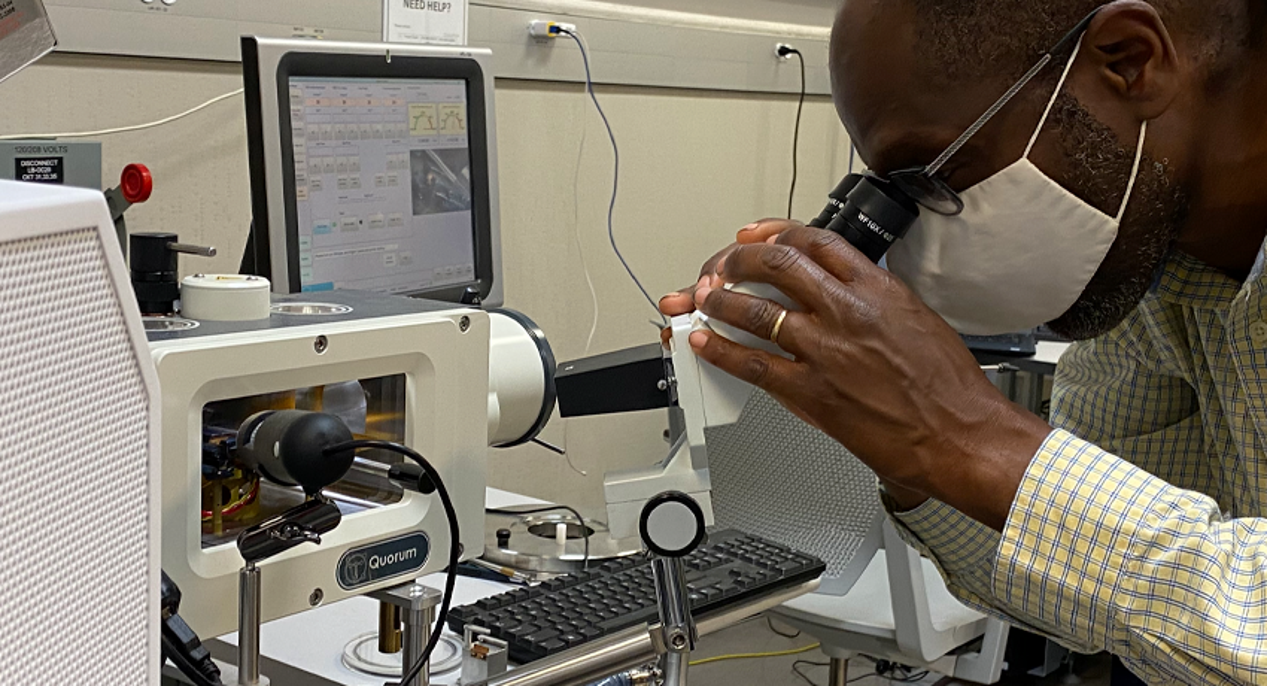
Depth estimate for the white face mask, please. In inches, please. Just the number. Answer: 46.4
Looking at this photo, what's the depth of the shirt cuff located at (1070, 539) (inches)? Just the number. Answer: 42.5
